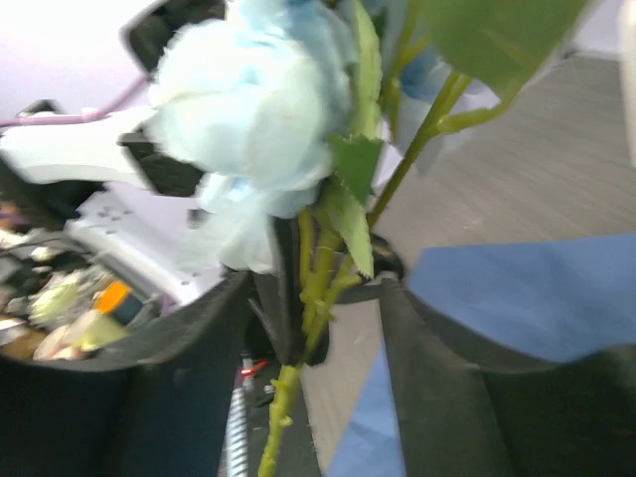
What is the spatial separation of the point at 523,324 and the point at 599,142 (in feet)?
1.03

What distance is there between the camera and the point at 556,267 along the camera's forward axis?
438 mm

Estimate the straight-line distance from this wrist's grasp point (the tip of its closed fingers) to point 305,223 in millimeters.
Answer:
34

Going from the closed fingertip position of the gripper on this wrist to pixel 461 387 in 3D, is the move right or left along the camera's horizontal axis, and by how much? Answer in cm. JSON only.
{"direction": "right", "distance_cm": 2.3}

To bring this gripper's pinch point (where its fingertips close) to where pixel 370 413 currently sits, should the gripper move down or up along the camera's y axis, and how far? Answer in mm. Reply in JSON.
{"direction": "down", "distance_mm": 183}

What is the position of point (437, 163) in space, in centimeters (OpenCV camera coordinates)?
(22.1, -13.9, 72.5)

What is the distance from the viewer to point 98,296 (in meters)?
0.94

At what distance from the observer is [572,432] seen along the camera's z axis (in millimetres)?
37

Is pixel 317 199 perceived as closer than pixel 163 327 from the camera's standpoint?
No

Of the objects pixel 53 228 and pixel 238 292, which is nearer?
pixel 238 292

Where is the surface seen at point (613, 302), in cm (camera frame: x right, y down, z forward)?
(29.3, 6.4, 38.3)

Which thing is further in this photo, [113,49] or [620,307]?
[113,49]

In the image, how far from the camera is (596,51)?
2.306 feet

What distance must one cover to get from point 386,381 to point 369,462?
353 millimetres

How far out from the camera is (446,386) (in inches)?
2.39

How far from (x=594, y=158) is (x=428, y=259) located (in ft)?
0.87

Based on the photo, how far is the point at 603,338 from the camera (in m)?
0.37

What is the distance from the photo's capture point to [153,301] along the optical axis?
2.839 ft

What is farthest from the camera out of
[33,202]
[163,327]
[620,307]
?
[33,202]

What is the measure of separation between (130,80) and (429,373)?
2.473ft

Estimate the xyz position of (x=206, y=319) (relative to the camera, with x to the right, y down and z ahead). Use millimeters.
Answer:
(-28, 20, 96)

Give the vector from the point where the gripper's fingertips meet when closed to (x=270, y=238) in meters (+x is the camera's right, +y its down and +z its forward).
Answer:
(-0.019, -0.018, 0.024)

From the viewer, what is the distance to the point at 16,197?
0.41m

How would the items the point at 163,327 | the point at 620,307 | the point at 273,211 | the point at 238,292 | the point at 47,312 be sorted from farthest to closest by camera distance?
the point at 47,312 > the point at 620,307 > the point at 273,211 > the point at 238,292 > the point at 163,327

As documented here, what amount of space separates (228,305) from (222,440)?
0.03 meters

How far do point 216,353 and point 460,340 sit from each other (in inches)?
2.18

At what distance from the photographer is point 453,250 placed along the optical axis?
0.55 metres
